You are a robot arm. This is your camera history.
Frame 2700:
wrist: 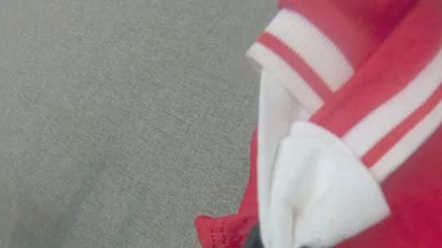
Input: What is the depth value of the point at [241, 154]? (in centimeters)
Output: 22.0
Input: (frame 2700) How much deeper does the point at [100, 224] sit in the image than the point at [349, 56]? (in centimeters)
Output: 16.5
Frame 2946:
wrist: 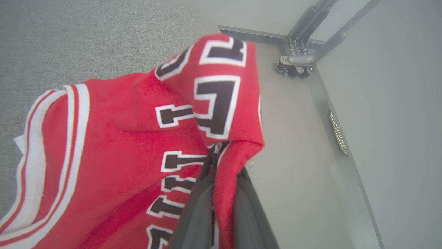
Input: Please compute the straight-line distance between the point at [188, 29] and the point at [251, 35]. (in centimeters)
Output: 60.7
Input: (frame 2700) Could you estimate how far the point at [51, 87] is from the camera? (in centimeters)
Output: 35.3
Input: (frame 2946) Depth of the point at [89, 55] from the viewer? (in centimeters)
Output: 20.4
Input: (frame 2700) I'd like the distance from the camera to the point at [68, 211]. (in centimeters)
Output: 27.7
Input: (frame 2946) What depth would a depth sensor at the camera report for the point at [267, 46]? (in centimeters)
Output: 80.1
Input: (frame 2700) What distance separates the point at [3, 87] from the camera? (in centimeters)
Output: 39.8
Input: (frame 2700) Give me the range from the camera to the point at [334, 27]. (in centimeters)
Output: 9.1
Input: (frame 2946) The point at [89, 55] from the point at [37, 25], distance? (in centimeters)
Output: 7.8
